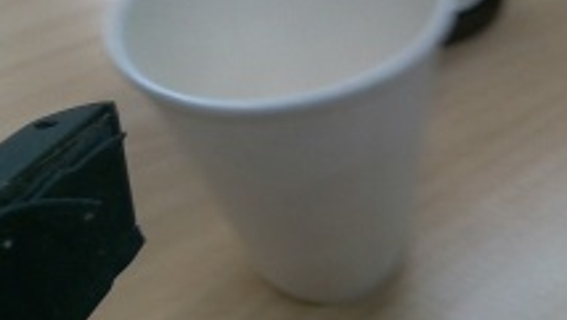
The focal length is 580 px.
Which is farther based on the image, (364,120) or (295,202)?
(295,202)

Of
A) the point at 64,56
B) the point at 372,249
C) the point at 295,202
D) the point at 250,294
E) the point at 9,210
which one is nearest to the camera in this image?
the point at 9,210

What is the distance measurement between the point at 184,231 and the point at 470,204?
0.12m

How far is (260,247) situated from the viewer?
18.4 cm

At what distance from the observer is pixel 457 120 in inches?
10.22

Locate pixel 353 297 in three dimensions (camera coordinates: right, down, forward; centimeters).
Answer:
(2.6, 4.9, 20.7)

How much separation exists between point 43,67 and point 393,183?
0.25 m

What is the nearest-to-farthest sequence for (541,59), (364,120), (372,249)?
(364,120), (372,249), (541,59)

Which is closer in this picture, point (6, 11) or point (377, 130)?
point (377, 130)

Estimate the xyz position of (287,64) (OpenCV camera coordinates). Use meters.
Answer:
(0.002, -0.032, 0.195)

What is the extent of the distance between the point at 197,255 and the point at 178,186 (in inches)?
1.52

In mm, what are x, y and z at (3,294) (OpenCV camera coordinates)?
(-31, 15, 70)

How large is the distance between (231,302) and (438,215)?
0.09 metres

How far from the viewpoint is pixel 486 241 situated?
8.43 inches

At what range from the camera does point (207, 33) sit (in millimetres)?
183

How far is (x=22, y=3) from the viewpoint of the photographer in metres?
0.40

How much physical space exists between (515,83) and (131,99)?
0.20 m

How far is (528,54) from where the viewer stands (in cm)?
28.3

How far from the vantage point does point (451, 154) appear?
0.25m

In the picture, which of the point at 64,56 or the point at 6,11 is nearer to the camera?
the point at 64,56

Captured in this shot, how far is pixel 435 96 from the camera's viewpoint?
0.27m

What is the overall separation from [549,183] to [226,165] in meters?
0.15

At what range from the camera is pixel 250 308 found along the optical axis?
0.703ft
